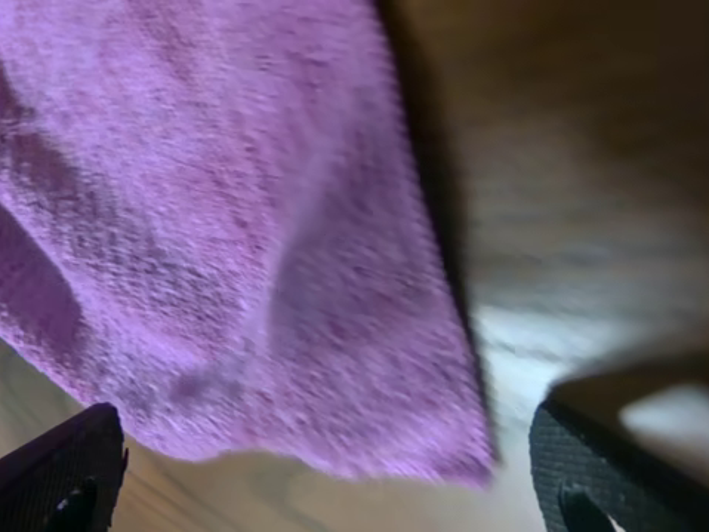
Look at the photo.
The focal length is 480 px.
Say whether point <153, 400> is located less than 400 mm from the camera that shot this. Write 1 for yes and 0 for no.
1
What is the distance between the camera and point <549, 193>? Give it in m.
Maybe 0.084 m.
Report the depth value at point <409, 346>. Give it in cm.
Close to 11.1 cm.
